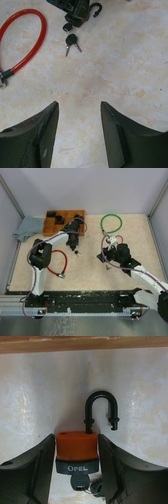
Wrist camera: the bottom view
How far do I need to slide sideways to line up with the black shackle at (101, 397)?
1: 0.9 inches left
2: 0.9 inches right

2: 0.9 inches right

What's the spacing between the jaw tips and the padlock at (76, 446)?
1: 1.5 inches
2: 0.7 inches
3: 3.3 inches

2: 0.7 inches

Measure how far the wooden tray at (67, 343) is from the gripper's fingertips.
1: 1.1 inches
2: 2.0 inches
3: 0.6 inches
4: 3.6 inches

4: 3.6 inches

